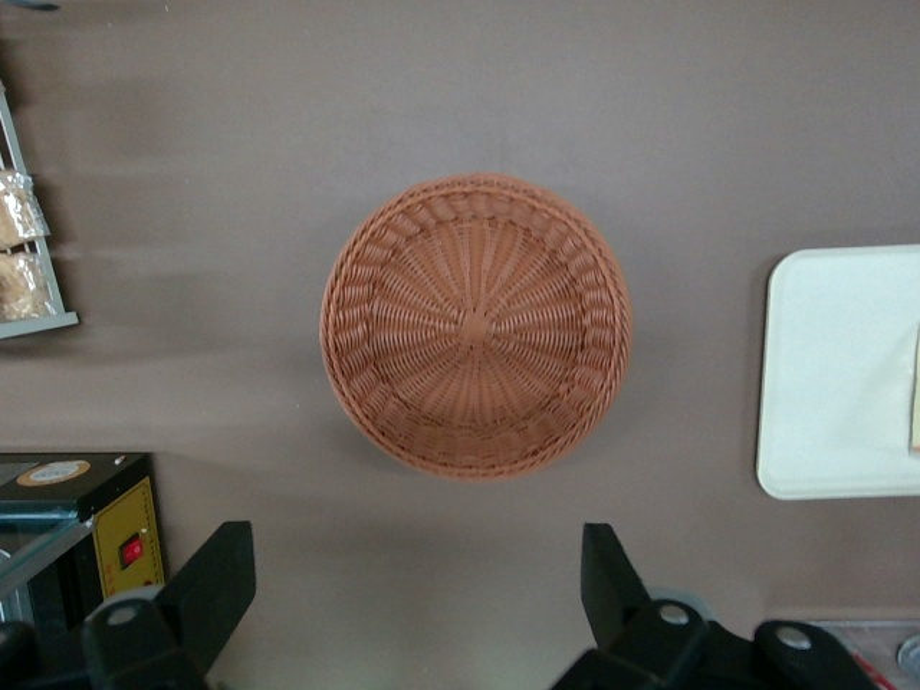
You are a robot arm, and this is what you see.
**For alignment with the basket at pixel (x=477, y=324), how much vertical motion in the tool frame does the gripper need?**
Up: 1.3 centimeters.

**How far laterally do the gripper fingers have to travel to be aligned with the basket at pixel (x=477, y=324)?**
Right: 2.9 centimeters.

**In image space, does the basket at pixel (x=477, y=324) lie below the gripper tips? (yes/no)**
No.

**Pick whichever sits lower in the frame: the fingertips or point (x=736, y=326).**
The fingertips.

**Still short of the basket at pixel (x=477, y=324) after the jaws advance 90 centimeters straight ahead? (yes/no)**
No.

